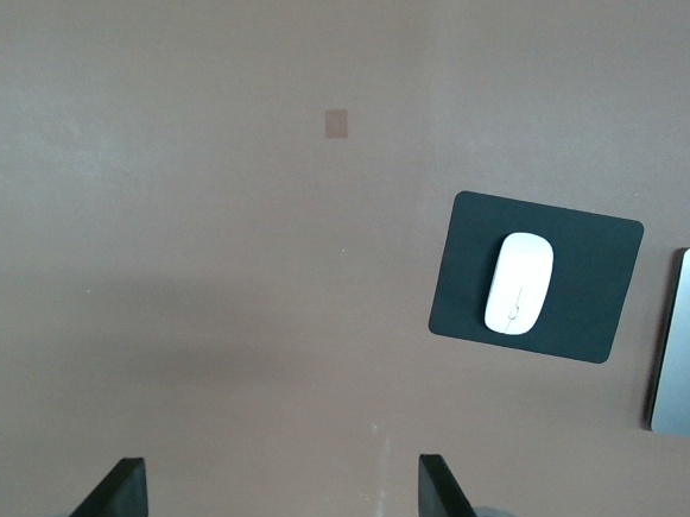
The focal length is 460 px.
**Question:** For the white mouse, what's the left/right correction for the gripper?
**Answer:** right: 23.5 centimeters

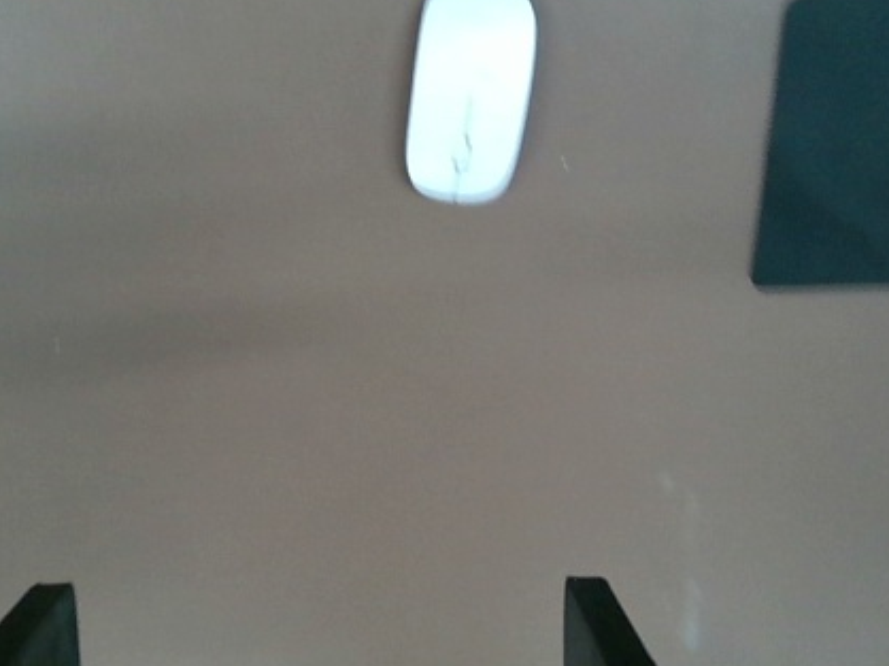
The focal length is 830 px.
**Question:** For the white mouse, what's the left/right correction for the gripper?
**Answer:** right: 6.0 centimeters

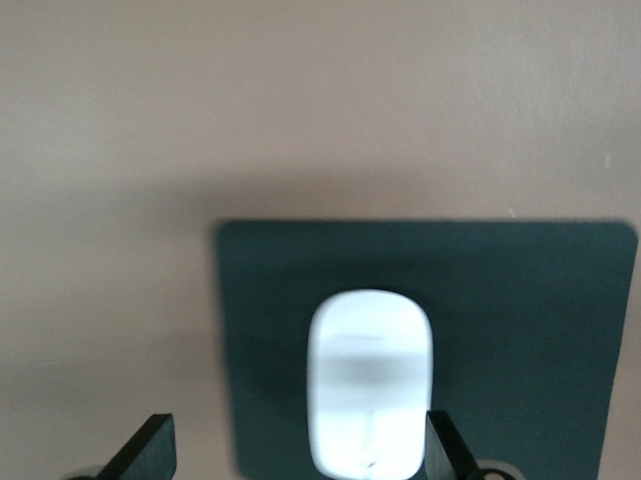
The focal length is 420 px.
**Question:** For the white mouse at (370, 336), what's the left/right correction for the gripper?
**Answer:** right: 3.0 centimeters

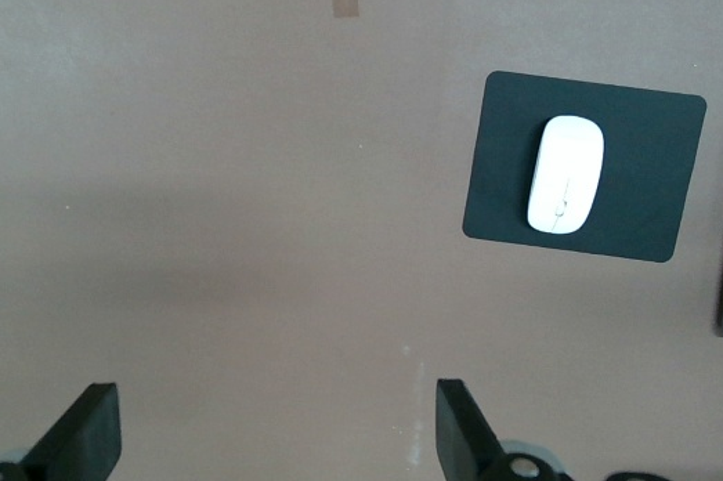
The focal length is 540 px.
**Question:** For the white mouse, what's the left/right correction for the gripper?
**Answer:** right: 24.8 centimeters

